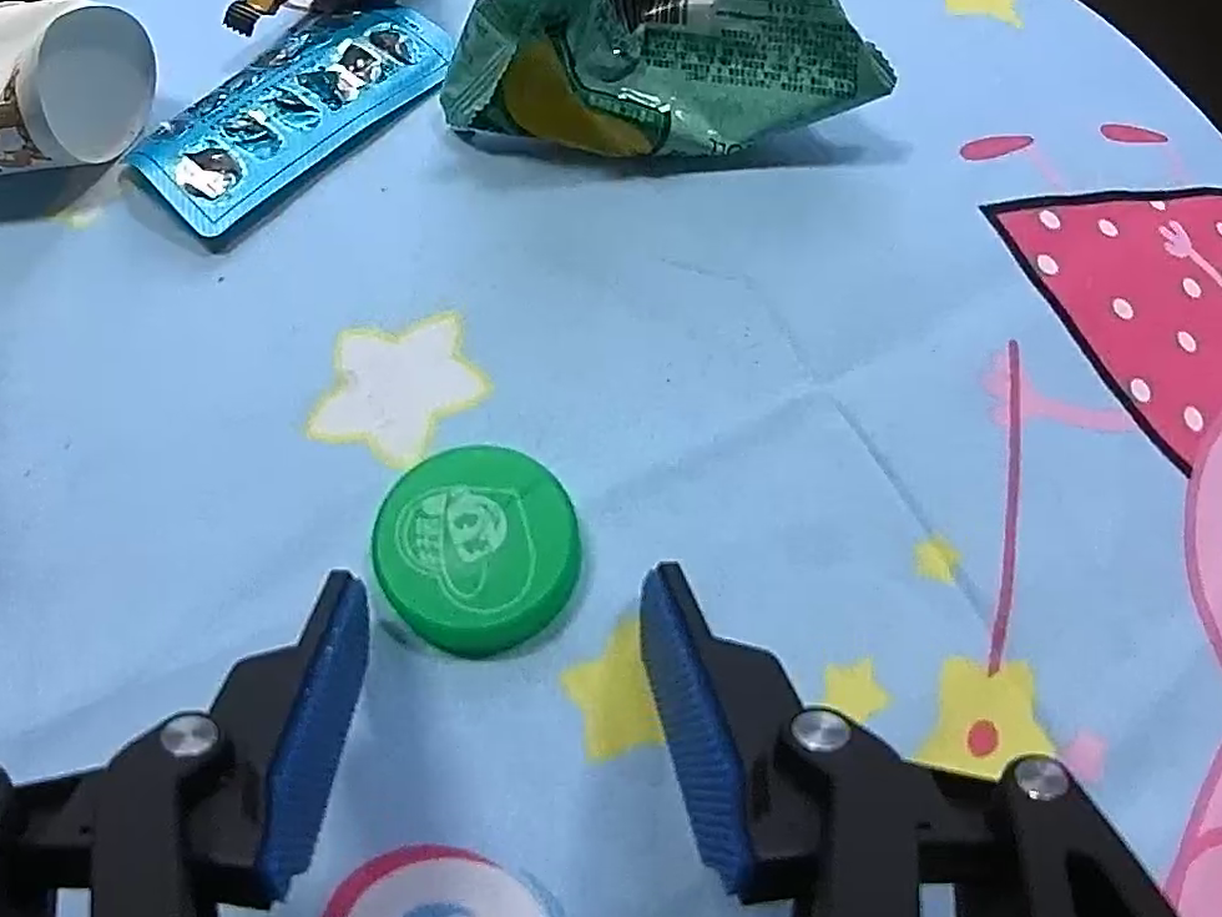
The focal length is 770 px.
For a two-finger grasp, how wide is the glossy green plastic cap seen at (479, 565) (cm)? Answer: Roughly 3.7 cm.
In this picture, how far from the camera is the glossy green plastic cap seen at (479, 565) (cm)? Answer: Roughly 12.8 cm from the viewpoint.
